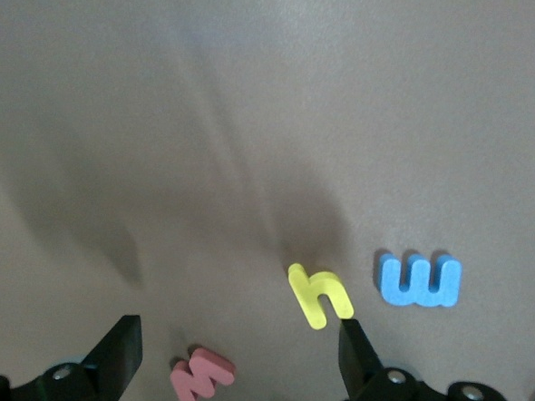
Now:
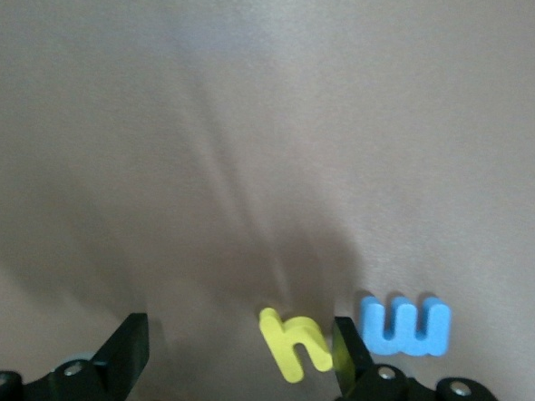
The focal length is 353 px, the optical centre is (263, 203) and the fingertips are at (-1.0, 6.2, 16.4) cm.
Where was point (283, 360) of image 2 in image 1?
[308, 309]
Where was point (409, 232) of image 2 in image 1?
[425, 195]
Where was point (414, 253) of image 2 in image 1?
[430, 215]
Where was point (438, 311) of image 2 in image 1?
[450, 267]
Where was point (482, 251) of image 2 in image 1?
[493, 213]
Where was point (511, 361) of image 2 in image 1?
[518, 314]
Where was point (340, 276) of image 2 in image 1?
[360, 236]
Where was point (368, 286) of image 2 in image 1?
[386, 244]
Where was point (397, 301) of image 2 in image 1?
[413, 258]
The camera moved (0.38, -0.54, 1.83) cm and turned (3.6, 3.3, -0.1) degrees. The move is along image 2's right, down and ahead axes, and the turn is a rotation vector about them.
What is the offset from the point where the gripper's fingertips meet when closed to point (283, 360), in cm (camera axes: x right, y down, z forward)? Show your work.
In image 1: (308, 309)
Lens distortion: small
Without the rotation = (308, 309) rotated by (-3.6, -3.3, 0.1) degrees = (288, 333)
Parallax in y = 333 - 360 = -27 px
Pixels from centre = 333 - 203 = 130 px
Depth = (focal length * move down - pixels from centre * move ahead) / parallax = (353 * (-0.54) - 130 * 1.83) / (-27) = (-190.62 - 237.9) / (-27) = -428.52 / (-27) = 15.9 cm
Right of the camera = (x - centre x) * depth / focal length = (283 - 263) * 15.9 / 353 = 0.9 cm
Down from the camera = (y - centre y) * depth / focal length = (360 - 203) * 15.9 / 353 = 7.1 cm
From the fingertips = (right, down, depth) - fingertips = (0.9, 7.1, 15.9) - (-1.0, 6.2, 16.4) = (1.9, 0.9, -0.5) cm
Is that point where the fingertips would close? yes
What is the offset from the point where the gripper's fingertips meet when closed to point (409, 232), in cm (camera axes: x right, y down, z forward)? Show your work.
In image 1: (425, 195)
Lens distortion: small
Without the rotation = (425, 195) rotated by (-3.6, -3.3, 0.1) degrees = (401, 217)
Parallax in y = 217 - 232 = -15 px
Pixels from centre = 217 - 203 = 14 px
Depth = (focal length * move down - pixels from centre * move ahead) / parallax = (353 * (-0.54) - 14 * 1.83) / (-15) = (-190.62 - 25.62) / (-15) = -216.24 / (-15) = 14.4 cm
Right of the camera = (x - centre x) * depth / focal length = (409 - 263) * 14.4 / 353 = 6.0 cm
Down from the camera = (y - centre y) * depth / focal length = (232 - 203) * 14.4 / 353 = 1.2 cm
From the fingertips = (right, down, depth) - fingertips = (6.0, 1.2, 14.4) - (-1.0, 6.2, 16.4) = (7.0, -5.0, -2.0) cm
Is that point where the fingertips would close? no
